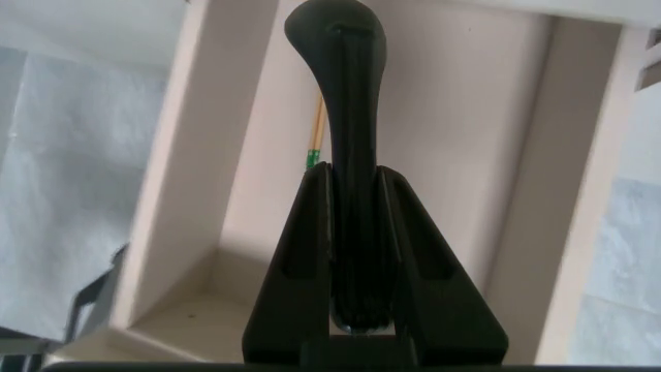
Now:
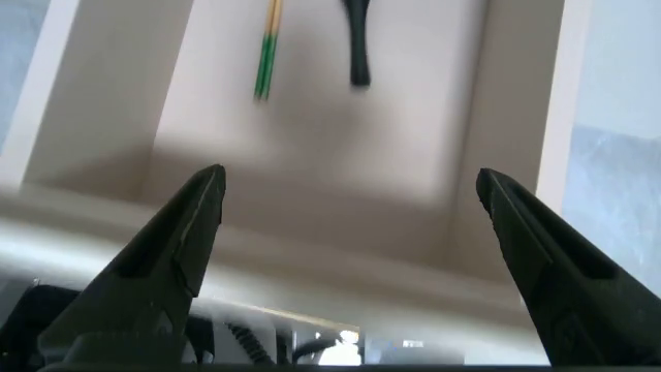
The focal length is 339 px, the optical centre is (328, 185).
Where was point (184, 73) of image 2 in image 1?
[244, 182]
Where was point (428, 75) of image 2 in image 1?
[467, 186]
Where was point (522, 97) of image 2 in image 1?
[545, 265]
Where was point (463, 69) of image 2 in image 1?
[505, 180]
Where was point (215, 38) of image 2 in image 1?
[269, 150]
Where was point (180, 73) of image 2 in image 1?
[240, 182]
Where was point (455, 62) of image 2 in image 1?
[498, 172]
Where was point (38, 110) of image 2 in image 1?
[136, 275]
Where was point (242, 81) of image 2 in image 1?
[291, 189]
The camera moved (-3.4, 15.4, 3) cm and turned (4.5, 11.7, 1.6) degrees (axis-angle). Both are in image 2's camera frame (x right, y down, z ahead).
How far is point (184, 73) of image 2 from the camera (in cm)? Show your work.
In image 1: (244, 182)
Lens distortion: small
With the camera's turn undone = (244, 182) rotated by (-4.5, -11.7, -1.6) degrees = (165, 213)
Disparity in y = 213 - 73 = 140 px
Pixels from centre = 213 - 185 = 28 px
Depth = (focal length * move down - pixels from centre * move ahead) / disparity = (339 * 15.4 - 28 * 3) / 140 = (5220.6 - 84) / 140 = 5136.6 / 140 = 36.7 cm
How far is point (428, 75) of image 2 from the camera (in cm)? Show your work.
In image 1: (467, 186)
Lens distortion: small
With the camera's turn undone = (467, 186) rotated by (-4.5, -11.7, -1.6) degrees = (392, 209)
Disparity in y = 209 - 75 = 134 px
Pixels from centre = 209 - 185 = 24 px
Depth = (focal length * move down - pixels from centre * move ahead) / disparity = (339 * 15.4 - 24 * 3) / 134 = (5220.6 - 72) / 134 = 5148.6 / 134 = 38.4 cm
